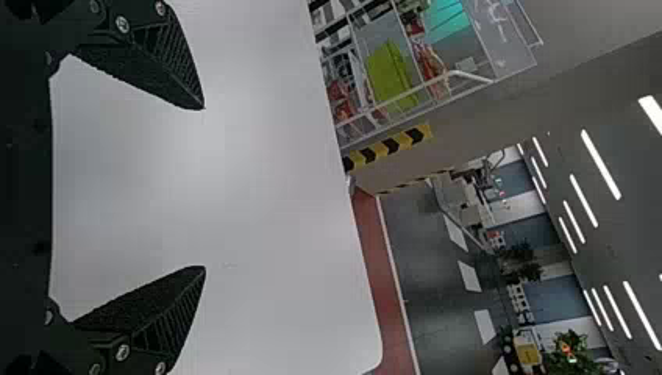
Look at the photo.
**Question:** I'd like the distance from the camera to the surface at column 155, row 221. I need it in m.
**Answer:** about 0.274 m

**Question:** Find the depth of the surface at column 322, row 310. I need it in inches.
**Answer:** about 17.1 in

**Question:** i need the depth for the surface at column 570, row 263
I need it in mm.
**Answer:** about 9918 mm

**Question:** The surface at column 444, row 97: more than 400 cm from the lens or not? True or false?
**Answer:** false

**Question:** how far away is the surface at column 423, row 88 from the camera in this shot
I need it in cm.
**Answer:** about 176.6 cm

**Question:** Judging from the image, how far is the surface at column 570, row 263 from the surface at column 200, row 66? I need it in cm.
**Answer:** about 1211.3 cm

